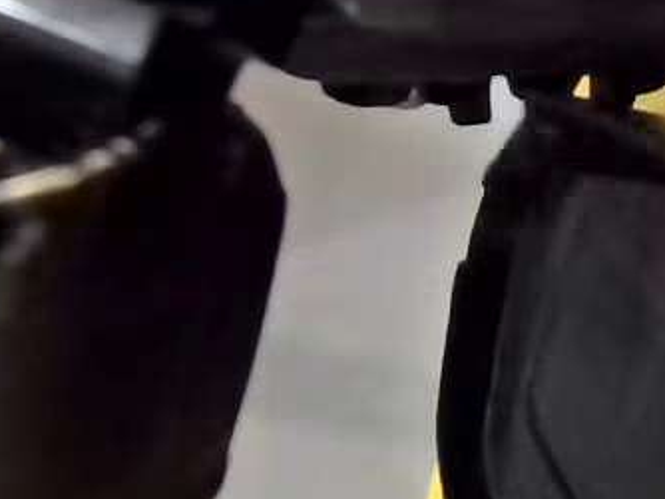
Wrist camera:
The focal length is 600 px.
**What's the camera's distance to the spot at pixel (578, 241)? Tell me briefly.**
The camera is 3.6 in from the spot at pixel (578, 241).

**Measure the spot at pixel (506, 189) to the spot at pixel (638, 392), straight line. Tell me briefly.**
Looks like 1.5 in.

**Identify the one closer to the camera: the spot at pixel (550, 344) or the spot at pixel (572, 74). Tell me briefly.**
It looks like the spot at pixel (572, 74) is nearer.

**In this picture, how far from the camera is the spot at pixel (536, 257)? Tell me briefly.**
Estimated at 3.9 in.

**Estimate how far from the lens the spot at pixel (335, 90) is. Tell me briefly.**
It's 3.9 in away.

